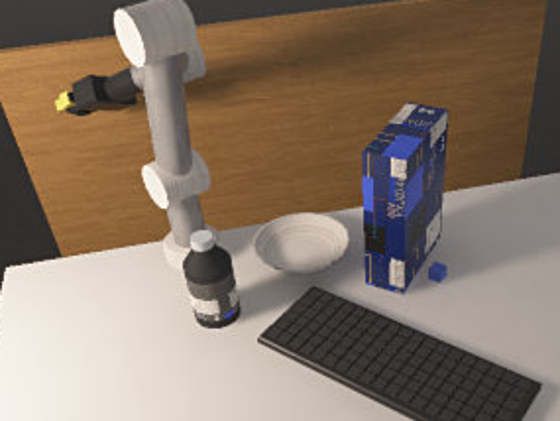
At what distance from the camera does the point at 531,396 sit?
78.5 cm

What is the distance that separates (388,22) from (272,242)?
0.564 metres

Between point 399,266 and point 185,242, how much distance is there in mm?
336

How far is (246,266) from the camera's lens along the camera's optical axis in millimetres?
1076

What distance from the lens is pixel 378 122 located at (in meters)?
1.512

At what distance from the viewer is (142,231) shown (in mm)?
1565

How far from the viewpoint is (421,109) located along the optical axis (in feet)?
3.185

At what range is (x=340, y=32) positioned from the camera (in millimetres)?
1391

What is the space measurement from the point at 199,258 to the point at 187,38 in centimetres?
27.5

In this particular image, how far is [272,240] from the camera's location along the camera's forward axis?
110.7 centimetres

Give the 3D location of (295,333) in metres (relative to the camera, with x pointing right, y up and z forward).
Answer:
(0.021, -0.167, 0.916)

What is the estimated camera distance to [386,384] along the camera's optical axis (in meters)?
0.823

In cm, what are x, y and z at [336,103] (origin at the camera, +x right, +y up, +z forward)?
(12.2, 22.6, 147.2)

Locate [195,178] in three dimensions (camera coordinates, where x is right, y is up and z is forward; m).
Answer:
(-0.121, 0.045, 1.013)

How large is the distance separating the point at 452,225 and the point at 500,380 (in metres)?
0.356

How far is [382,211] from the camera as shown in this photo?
921mm
